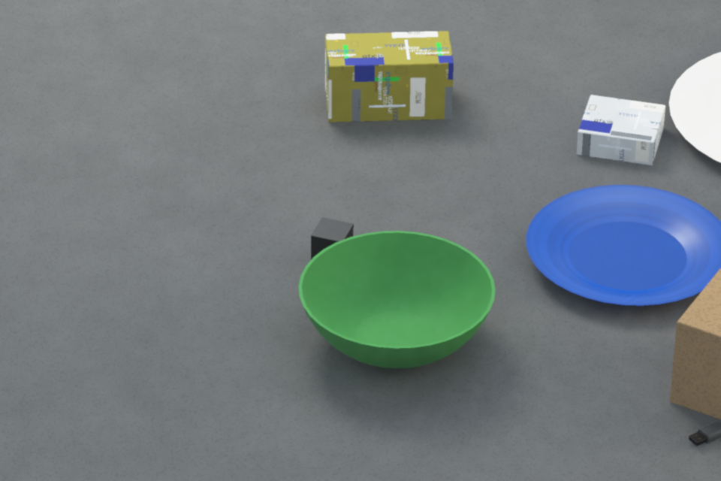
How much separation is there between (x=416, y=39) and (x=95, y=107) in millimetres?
345

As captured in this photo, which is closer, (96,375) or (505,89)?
(96,375)

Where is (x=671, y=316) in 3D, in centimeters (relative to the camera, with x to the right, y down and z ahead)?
(29.8, 7.3, 287.1)

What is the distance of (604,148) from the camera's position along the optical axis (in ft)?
10.11

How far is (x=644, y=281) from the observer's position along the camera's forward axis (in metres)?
2.91

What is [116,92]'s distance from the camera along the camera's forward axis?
3.18 meters

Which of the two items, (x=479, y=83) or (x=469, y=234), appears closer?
(x=469, y=234)

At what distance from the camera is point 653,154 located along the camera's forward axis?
121.13 inches

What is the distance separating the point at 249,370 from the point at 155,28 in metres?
0.62

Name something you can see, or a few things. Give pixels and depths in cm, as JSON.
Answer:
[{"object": "box", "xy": [388, 77], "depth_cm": 311.0}]

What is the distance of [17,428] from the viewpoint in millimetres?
2726

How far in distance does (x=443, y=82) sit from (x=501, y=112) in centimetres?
7.9

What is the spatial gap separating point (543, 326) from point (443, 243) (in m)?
0.12

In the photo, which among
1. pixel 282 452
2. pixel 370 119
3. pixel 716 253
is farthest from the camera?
pixel 370 119

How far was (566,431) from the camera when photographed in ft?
8.95

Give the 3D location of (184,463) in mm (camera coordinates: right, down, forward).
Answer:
(-158, 200, 2688)

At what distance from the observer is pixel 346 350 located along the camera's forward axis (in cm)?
275.9

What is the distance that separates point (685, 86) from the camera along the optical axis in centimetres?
317.4
